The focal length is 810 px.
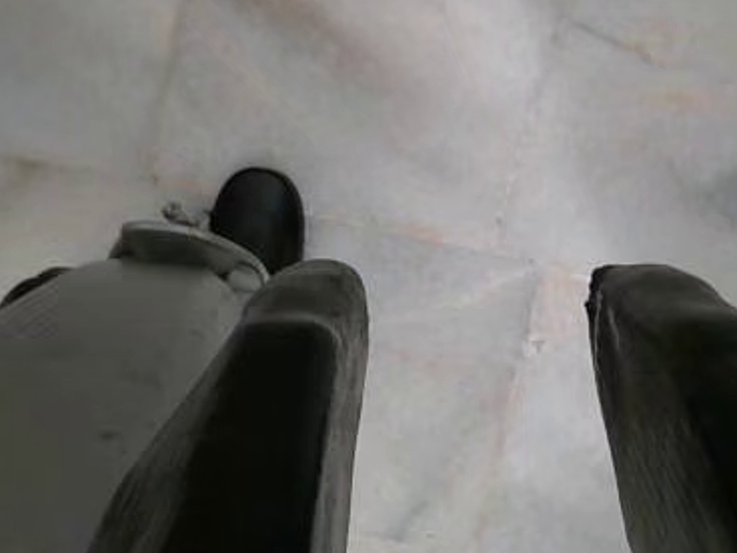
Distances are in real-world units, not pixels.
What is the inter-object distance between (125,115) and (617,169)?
388 millimetres

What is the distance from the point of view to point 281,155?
63.5 centimetres

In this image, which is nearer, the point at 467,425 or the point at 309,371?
the point at 309,371

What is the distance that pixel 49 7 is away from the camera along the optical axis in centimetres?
61.7

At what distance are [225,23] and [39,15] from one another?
0.449ft

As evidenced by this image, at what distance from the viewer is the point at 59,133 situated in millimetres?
632

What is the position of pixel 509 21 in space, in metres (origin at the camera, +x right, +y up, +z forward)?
(0.110, 0.199, 0.617)

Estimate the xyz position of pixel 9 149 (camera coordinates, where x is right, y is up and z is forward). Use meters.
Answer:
(-0.271, 0.097, 0.633)

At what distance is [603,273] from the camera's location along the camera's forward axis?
0.326ft

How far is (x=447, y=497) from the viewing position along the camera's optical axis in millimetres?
684

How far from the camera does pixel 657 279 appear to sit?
89 mm

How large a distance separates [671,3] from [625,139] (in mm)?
114

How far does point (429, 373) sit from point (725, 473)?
61.0cm

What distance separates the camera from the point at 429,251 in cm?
64.8

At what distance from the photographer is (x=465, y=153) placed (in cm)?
63.4

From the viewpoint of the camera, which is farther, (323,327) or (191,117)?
(191,117)

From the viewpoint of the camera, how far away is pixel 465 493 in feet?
2.242

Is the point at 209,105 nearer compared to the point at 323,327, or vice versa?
the point at 323,327

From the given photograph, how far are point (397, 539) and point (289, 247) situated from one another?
0.267 m

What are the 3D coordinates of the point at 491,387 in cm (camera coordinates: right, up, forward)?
(10.2, -9.2, 66.7)

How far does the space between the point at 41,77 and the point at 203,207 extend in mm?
153
